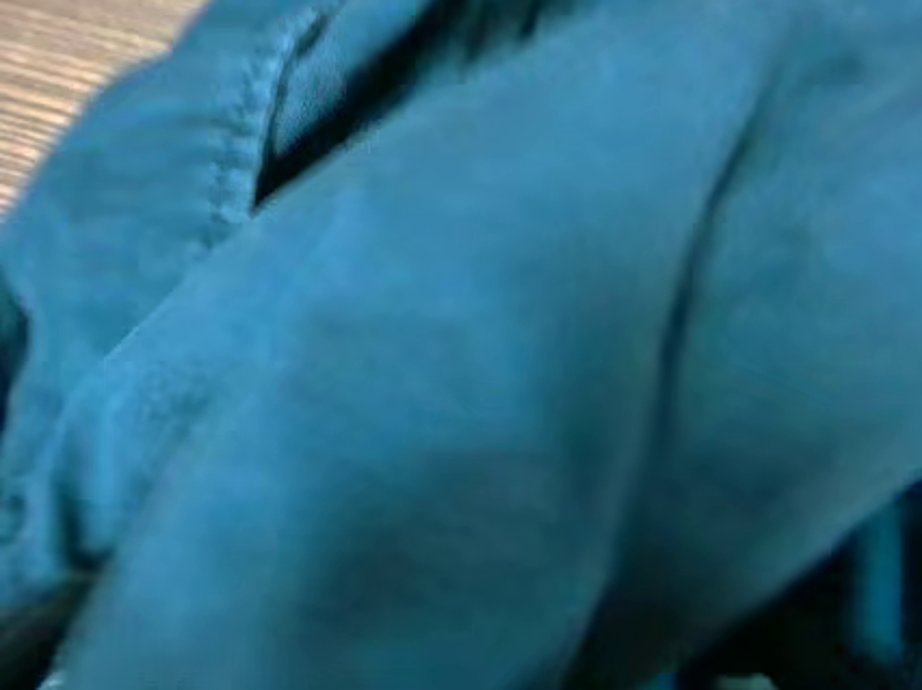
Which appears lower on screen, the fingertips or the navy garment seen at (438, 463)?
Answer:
the fingertips
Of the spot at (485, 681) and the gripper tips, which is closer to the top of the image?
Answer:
the gripper tips
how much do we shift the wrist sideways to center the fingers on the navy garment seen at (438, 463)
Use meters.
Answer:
right: 0.004
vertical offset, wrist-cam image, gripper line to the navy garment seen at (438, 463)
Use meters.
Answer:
up: 0.018
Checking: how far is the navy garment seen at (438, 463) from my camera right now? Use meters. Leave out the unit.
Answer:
0.090
